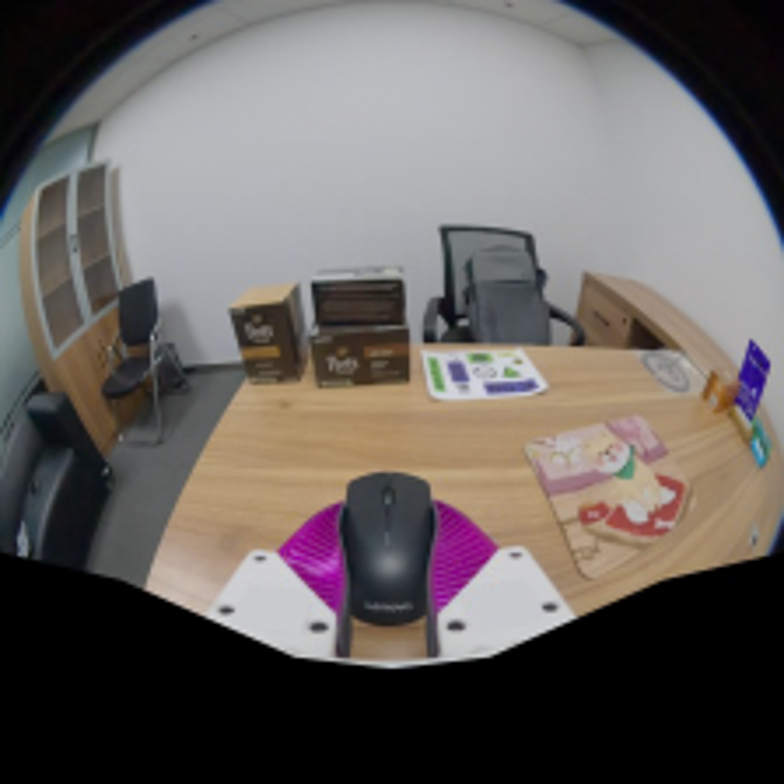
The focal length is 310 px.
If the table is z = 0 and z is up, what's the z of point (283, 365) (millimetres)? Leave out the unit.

33

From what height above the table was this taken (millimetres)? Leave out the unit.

289

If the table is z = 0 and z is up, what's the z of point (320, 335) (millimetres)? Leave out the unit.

93

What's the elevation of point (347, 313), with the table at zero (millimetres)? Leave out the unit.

116

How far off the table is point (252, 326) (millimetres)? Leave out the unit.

111

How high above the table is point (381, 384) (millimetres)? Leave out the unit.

0

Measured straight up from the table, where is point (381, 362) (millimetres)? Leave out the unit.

40

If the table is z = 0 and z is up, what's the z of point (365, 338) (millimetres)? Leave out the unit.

83

